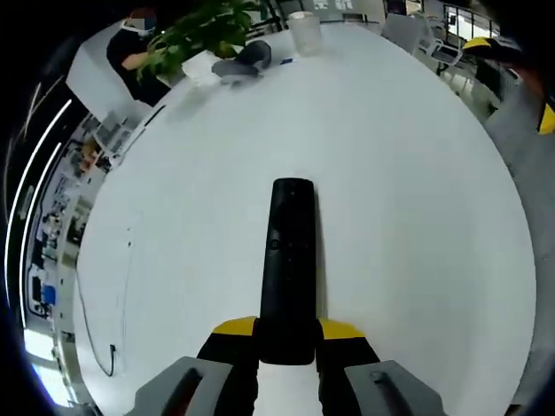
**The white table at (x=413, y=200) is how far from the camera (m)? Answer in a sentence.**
Looking through the camera, the white table at (x=413, y=200) is about 0.138 metres away.

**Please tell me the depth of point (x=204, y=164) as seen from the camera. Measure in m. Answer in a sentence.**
The estimated depth of point (x=204, y=164) from the camera is 0.256 metres.

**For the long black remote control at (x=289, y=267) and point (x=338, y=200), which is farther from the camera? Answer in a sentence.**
Of the two, the long black remote control at (x=289, y=267) and point (x=338, y=200), the farther is point (x=338, y=200).

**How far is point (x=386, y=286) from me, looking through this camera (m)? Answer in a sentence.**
From the lens, point (x=386, y=286) is about 0.116 metres away.

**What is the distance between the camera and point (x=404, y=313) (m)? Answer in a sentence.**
Seen from the camera, point (x=404, y=313) lies at a depth of 0.100 metres.

